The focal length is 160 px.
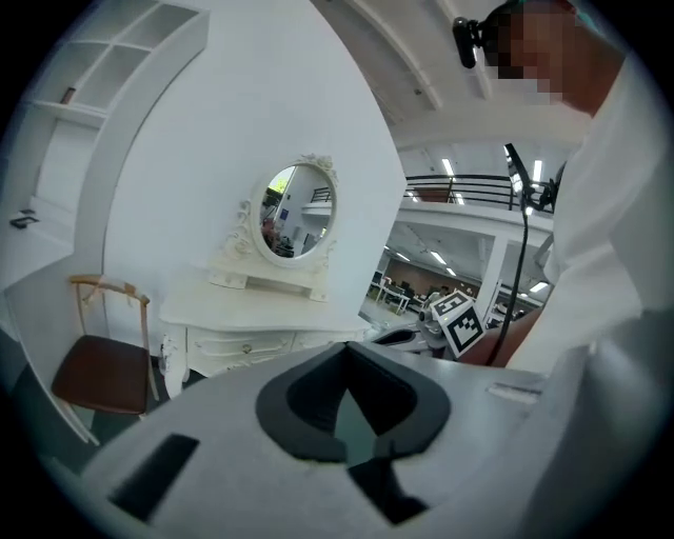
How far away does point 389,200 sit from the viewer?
4.945 ft

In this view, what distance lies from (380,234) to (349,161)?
0.759m

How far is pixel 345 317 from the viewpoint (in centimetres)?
101.8

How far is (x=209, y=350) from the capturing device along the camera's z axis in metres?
0.441

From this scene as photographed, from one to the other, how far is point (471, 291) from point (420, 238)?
3.010 m

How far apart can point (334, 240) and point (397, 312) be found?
5.334m

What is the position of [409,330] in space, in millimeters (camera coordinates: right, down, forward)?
(123, 111, 265)

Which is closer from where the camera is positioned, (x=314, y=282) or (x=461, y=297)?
(x=461, y=297)

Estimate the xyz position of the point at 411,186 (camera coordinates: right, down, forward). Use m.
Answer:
(1.866, -2.188, 3.766)

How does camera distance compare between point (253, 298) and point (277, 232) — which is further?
point (277, 232)

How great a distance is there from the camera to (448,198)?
3.100 metres

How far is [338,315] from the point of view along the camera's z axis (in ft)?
3.320

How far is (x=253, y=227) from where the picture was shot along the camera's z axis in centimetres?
81.0

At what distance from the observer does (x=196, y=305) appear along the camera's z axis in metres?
0.461

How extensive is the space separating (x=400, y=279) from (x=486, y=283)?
430.5 centimetres

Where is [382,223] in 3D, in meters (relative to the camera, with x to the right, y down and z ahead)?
(0.419, -0.455, 1.540)

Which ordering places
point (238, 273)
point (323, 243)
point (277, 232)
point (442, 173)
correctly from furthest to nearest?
1. point (442, 173)
2. point (323, 243)
3. point (277, 232)
4. point (238, 273)

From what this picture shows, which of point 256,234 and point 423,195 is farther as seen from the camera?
point 423,195

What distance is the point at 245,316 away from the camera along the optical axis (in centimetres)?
56.9

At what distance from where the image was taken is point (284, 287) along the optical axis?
38.75 inches

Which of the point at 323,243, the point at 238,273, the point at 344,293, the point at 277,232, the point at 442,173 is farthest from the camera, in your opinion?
the point at 442,173

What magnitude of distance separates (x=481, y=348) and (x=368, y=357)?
0.255 metres

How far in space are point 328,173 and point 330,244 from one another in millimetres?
513
